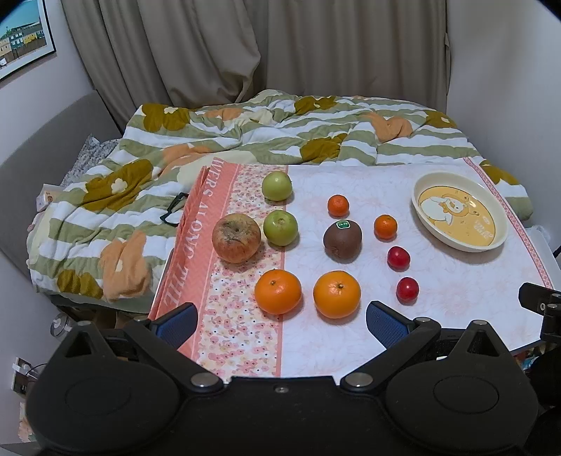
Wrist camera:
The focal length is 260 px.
Relative to the cream plate at [462, 214], is steering to the right a move toward or away from it?
Answer: Toward
To tow the kiwi farther from the brownish apple, which way should the robot drag it, right or left?
Answer: Right
Which would a vertical shutter slit moving right-to-left across the frame expose last, the brownish apple or the kiwi?
Answer: The brownish apple
If an object at the centre and the cream plate at [462, 214] were listed from left to right, would the cream plate at [462, 214] be listed after or before the centre object?
Answer: After
